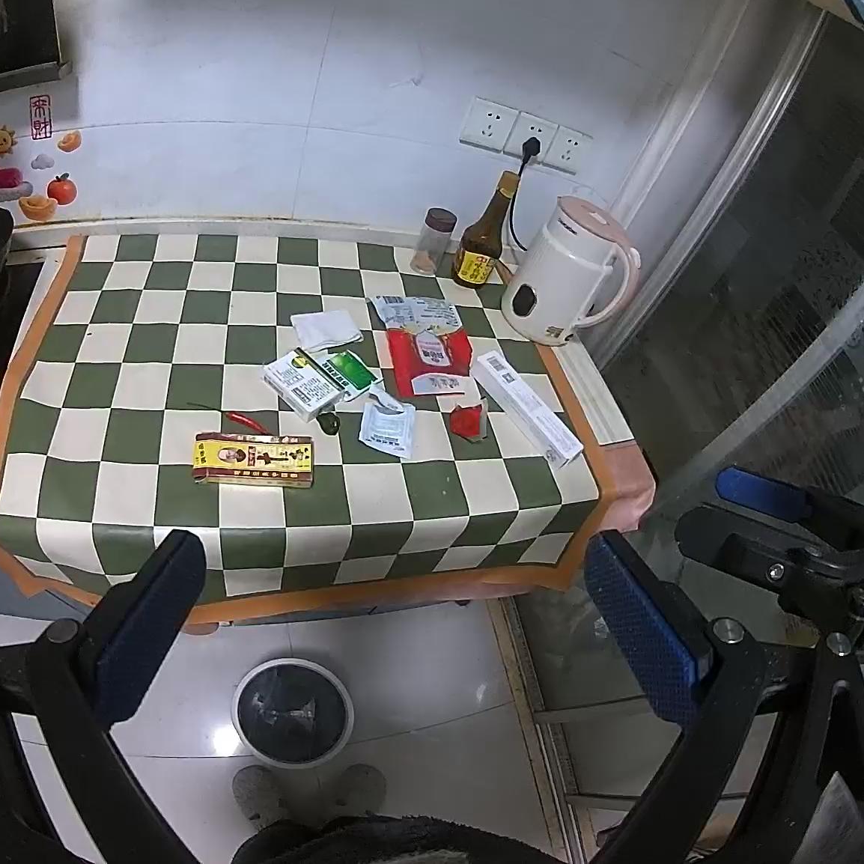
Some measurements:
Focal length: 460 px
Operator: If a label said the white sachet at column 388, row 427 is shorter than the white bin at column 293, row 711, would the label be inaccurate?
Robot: no
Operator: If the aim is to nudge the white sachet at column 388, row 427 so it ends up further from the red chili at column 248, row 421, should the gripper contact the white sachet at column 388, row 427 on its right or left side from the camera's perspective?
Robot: left
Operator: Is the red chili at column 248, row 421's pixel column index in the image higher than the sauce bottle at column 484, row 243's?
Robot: no
